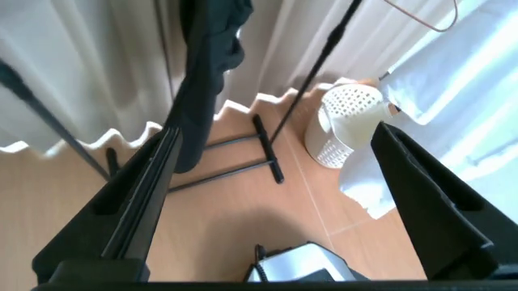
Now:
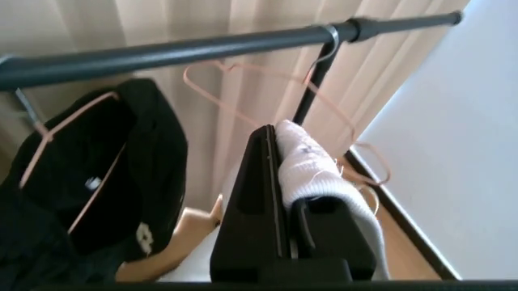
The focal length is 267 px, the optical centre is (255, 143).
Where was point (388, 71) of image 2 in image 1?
out of view
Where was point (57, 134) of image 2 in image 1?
out of view
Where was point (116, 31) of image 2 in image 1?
out of view
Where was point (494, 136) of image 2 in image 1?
out of view
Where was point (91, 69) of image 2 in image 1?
out of view
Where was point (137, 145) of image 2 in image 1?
out of view
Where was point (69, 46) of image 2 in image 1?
out of view
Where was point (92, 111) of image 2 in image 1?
out of view
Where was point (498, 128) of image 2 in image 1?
out of view
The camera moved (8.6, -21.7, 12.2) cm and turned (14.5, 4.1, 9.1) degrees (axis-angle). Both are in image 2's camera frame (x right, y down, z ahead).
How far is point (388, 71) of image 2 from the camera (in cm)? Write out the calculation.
In image 1: out of view, so can't triangulate
Estimated depth ≈ 114.2 cm
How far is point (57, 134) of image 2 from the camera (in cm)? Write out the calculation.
In image 1: out of view, so can't triangulate
Estimated depth ≈ 31.4 cm
